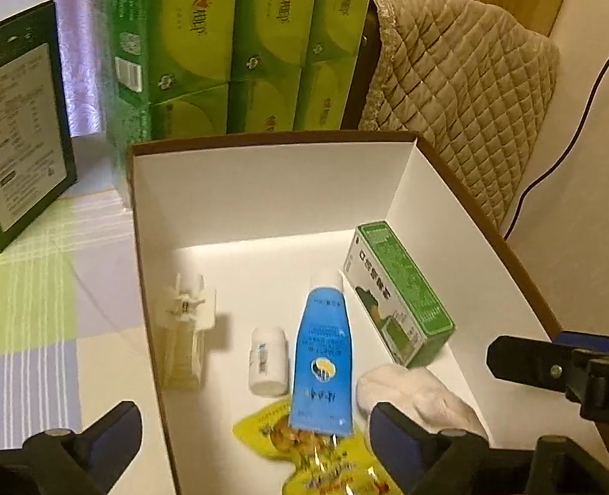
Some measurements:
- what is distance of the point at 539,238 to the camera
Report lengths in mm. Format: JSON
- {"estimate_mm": 773}
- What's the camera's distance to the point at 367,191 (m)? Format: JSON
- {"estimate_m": 0.407}
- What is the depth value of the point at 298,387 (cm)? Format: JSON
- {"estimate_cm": 30.4}
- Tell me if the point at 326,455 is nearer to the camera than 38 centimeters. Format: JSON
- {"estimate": true}
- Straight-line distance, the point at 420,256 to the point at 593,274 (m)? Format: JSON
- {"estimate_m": 0.474}
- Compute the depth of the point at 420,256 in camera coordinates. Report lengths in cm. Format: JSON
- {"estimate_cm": 40.7}
